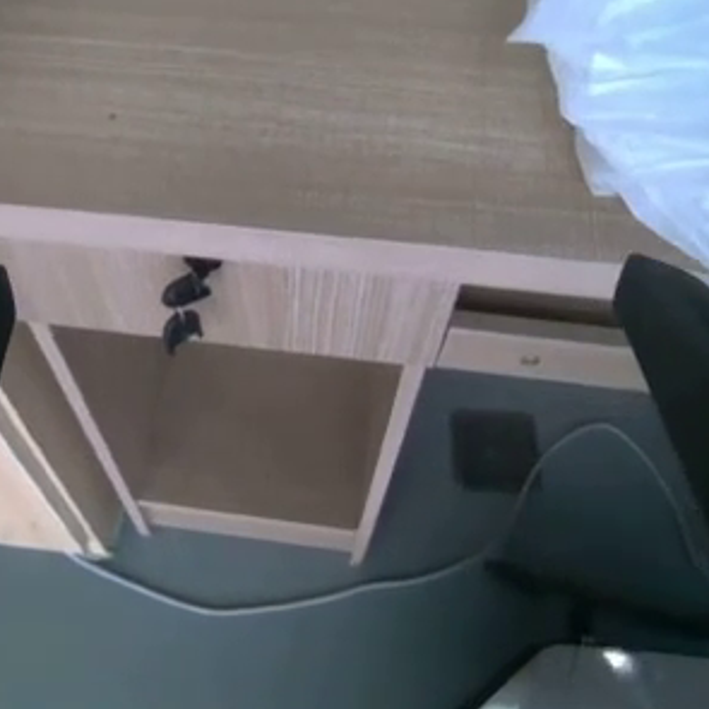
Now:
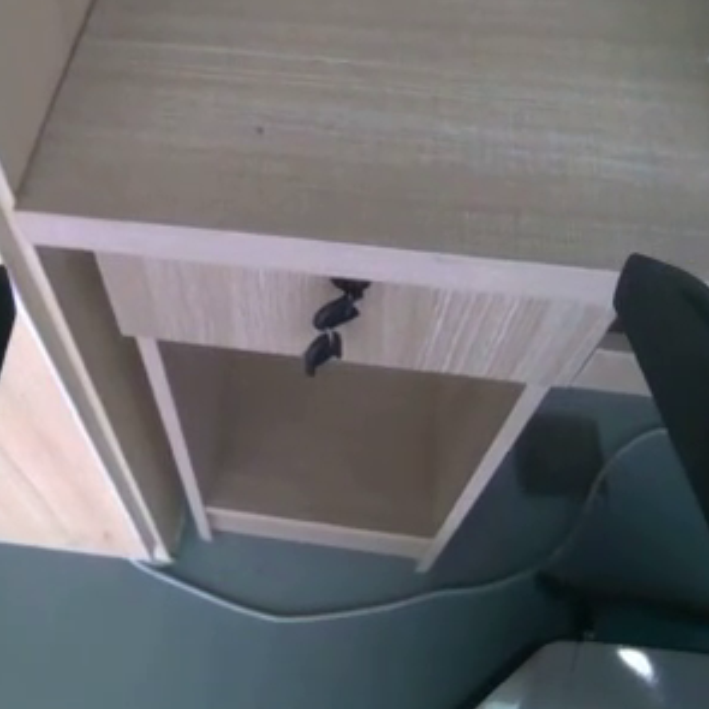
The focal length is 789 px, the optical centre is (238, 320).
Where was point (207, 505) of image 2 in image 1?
[138, 499]
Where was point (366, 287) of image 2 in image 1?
[217, 266]
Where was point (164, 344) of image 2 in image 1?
[56, 329]
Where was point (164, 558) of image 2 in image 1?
[100, 552]
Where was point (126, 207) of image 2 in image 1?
out of view
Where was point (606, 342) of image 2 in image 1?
[460, 320]
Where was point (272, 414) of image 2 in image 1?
[206, 409]
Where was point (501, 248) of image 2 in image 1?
[329, 224]
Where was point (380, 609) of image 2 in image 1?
[315, 601]
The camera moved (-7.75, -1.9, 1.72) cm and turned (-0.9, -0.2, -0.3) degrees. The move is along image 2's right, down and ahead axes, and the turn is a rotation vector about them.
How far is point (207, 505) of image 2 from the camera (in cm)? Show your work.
In image 1: (138, 499)
Lens distortion: small
Corrected for the turn = (138, 499) rotated by (0.9, 0.2, 0.3) degrees = (140, 485)
Shift in x = 140 - 207 = -67 px
Pixels from centre = 140 - 238 = -98 px
Depth = (focal length * move right - pixels from centre * move ahead) / shift = (789 * (-7.75) - (-98) * 1.72) / (-67) = (-6114.75 - (-168.56)) / (-67) = -5946.19 / (-67) = 88.7 cm
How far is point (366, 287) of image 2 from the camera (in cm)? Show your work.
In image 1: (217, 266)
Lens distortion: small
Corrected for the turn = (217, 266) rotated by (0.9, 0.2, 0.3) degrees = (220, 253)
Shift in x = 220 - 366 = -146 px
Pixels from centre = 220 - 238 = -18 px
Depth = (focal length * move right - pixels from centre * move ahead) / shift = (789 * (-7.75) - (-18) * 1.72) / (-146) = (-6114.75 - (-30.96)) / (-146) = -6083.79 / (-146) = 41.7 cm
